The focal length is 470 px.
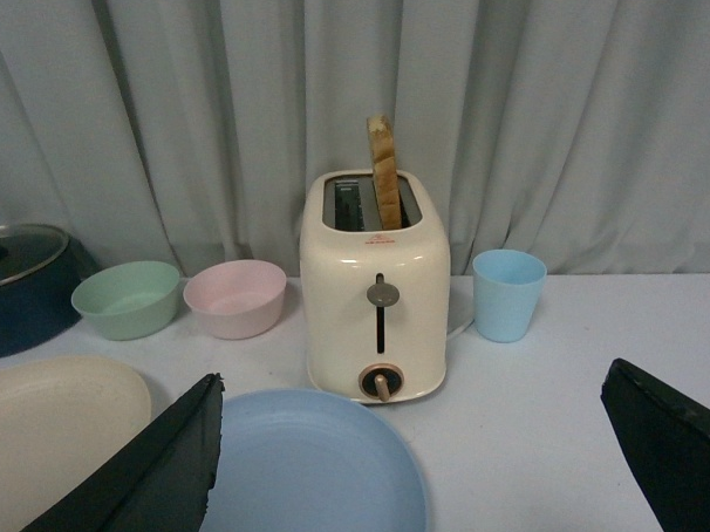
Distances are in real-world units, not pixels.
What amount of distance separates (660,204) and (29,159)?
741 millimetres

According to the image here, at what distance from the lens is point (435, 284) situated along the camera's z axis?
374 mm

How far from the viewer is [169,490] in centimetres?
7.8

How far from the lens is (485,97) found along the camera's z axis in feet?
1.62

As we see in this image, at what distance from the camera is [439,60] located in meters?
0.45

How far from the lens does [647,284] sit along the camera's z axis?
0.60 meters

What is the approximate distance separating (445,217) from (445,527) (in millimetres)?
330

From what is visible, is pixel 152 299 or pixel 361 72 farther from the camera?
pixel 152 299

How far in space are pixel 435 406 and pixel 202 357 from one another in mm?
249

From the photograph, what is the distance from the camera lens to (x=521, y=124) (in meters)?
0.49

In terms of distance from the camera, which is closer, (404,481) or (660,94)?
(404,481)

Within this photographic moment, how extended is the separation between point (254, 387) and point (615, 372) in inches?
15.98

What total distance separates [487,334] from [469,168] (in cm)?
18.9

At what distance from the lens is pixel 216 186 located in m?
0.54

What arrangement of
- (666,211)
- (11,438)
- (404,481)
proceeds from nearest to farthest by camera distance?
(404,481) → (11,438) → (666,211)

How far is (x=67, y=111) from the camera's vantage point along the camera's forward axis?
495 millimetres

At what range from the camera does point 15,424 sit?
0.42m

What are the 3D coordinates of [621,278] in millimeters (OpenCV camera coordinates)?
(355, 16, 615)

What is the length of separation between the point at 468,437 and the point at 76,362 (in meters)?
0.39

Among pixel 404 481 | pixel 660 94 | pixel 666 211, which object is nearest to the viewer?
pixel 404 481

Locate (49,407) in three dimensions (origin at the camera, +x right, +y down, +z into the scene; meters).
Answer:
(-0.288, 0.133, 0.435)

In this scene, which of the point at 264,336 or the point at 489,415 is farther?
the point at 264,336

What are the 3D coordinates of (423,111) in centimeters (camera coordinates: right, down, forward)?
(7.1, -15.9, 48.3)
